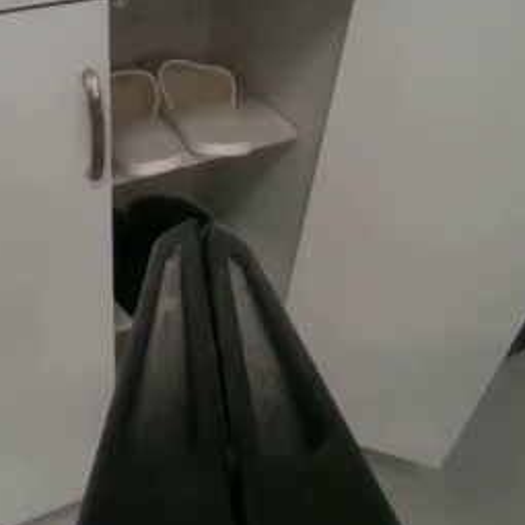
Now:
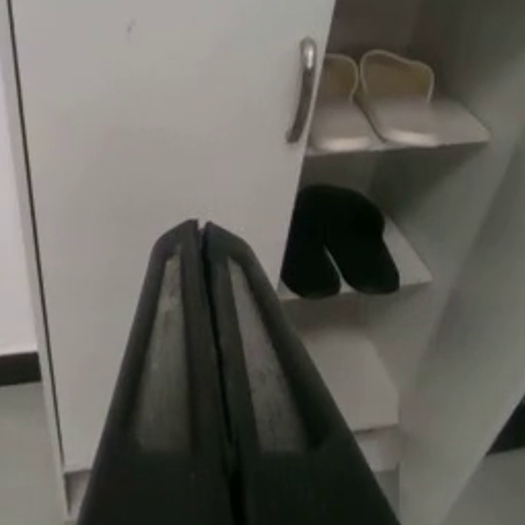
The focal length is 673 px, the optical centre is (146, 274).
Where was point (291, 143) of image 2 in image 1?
[94, 180]
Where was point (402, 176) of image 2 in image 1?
[224, 178]
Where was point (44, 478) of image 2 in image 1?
out of view
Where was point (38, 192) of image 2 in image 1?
out of view
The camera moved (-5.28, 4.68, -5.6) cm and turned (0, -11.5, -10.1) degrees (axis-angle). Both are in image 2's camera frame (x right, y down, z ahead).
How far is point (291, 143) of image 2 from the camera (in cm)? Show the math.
In image 1: (94, 180)
Lens distortion: small
Without the rotation = (94, 180) rotated by (0, 11.5, 10.1) degrees = (246, 184)
Shift in x = 246 - 291 = -45 px
Pixels from centre = 246 - 146 = 100 px
Depth = (focal length * move right - pixels from centre * move ahead) / shift = (673 * (-5.28) - 100 * (-5.6)) / (-45) = (-3553.44 - (-560)) / (-45) = -2993.44 / (-45) = 66.5 cm
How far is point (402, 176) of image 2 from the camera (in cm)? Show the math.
In image 1: (224, 178)
Lens distortion: small
Without the rotation = (224, 178) rotated by (0, 11.5, 10.1) degrees = (382, 202)
Shift in y = 202 - 176 = 26 px
Pixels from centre = 202 - 274 = -72 px
Depth = (focal length * move down - pixels from centre * move ahead) / shift = (673 * 4.68 - (-72) * (-5.6)) / 26 = (3149.64 - 403.2) / 26 = 2746.44 / 26 = 105.6 cm
